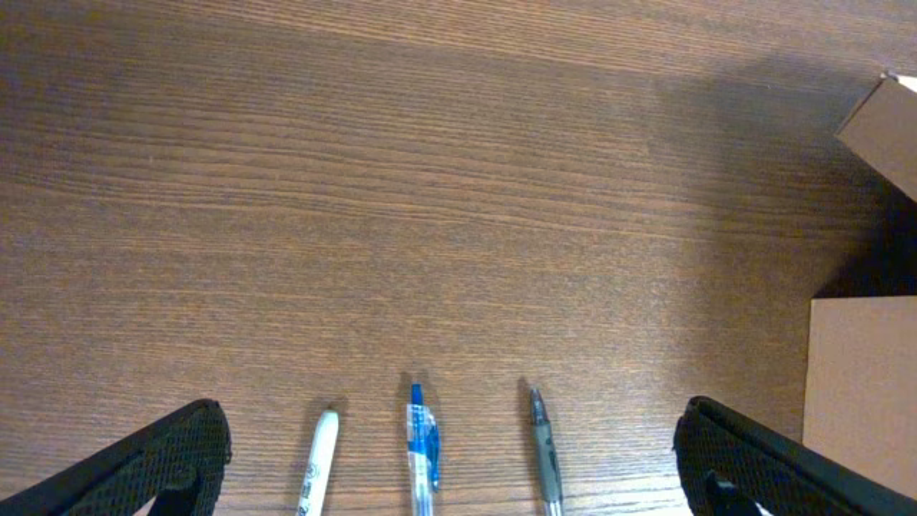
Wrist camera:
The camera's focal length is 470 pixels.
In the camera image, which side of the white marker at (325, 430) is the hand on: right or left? Right.
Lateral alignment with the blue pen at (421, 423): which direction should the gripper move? Left.
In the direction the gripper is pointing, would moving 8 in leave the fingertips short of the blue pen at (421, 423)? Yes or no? No.
